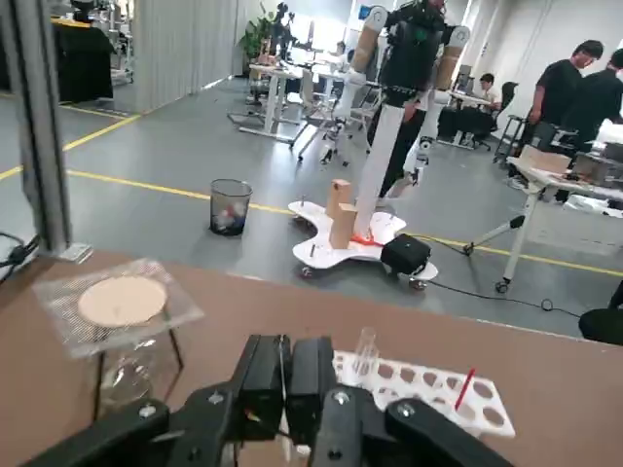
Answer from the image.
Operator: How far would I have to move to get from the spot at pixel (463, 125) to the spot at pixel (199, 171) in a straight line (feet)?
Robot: 15.5ft
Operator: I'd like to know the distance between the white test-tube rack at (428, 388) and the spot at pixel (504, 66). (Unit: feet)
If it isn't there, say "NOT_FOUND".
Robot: 23.7ft
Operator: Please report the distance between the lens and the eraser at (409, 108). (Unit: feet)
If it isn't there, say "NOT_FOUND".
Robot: NOT_FOUND
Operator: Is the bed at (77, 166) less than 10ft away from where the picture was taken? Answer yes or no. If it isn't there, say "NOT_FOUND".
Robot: NOT_FOUND
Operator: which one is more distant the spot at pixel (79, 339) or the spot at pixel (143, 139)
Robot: the spot at pixel (143, 139)
